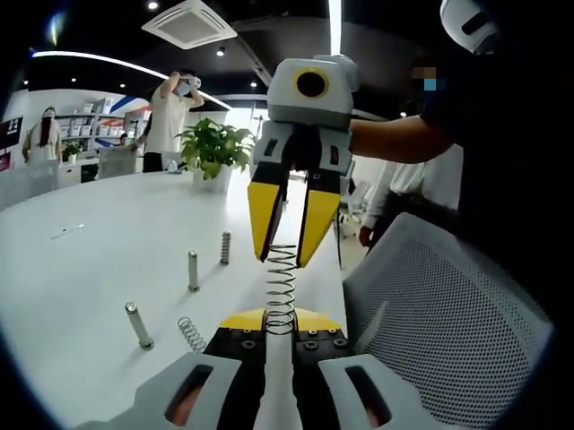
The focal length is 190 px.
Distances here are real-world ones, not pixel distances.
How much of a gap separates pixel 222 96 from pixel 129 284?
5.660 metres

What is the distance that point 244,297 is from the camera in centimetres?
23.5

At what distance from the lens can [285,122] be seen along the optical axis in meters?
0.160

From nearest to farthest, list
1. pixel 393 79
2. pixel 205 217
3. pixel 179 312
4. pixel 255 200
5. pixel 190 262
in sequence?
1. pixel 255 200
2. pixel 179 312
3. pixel 190 262
4. pixel 205 217
5. pixel 393 79

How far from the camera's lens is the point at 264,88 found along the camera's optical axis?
161.36 inches

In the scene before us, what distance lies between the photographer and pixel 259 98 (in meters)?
4.350

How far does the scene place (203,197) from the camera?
68.2 cm

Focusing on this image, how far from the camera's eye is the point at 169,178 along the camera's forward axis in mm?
948

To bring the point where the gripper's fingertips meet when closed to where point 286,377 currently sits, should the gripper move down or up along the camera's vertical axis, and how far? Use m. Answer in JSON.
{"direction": "down", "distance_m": 0.089}

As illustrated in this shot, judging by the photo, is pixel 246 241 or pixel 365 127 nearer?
pixel 365 127

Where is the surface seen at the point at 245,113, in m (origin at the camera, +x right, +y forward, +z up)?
(-1.062, 4.881, 3.195)

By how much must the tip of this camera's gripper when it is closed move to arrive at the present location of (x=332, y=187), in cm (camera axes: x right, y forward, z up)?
(3.0, 0.3, 8.0)

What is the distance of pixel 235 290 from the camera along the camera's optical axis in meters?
0.245

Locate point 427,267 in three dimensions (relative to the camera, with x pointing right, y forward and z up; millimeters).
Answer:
(194, 189, -62)

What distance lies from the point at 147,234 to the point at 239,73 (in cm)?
465.9

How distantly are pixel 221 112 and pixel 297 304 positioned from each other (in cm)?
608.3

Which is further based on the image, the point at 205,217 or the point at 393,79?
the point at 393,79

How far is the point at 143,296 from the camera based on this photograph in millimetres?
179

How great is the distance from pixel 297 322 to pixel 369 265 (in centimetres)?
24.2

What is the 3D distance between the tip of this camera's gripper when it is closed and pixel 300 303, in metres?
0.143

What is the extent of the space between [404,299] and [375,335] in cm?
5.9

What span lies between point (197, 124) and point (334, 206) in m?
0.837

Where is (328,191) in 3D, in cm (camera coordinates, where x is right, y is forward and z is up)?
(3.0, 11.7, 1.9)

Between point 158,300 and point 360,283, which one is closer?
point 158,300

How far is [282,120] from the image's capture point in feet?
0.520

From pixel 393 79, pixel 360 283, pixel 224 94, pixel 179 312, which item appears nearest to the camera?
pixel 179 312

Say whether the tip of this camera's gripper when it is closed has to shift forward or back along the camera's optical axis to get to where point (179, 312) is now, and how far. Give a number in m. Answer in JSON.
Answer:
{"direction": "forward", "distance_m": 0.064}
